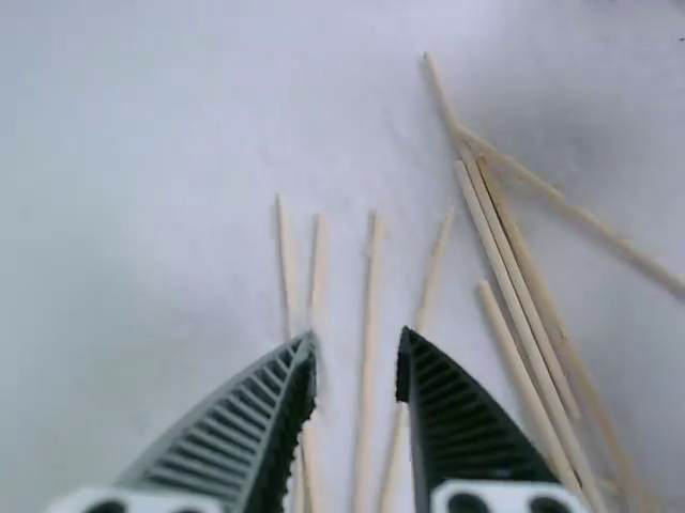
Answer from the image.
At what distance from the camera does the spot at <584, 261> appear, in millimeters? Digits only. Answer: 213
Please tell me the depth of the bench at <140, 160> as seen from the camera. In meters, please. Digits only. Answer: 0.251
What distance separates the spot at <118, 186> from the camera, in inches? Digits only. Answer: 9.9
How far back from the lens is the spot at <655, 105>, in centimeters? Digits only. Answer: 21.1
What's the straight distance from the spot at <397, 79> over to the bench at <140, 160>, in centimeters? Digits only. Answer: 13.6
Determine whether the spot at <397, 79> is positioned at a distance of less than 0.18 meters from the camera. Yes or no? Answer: no
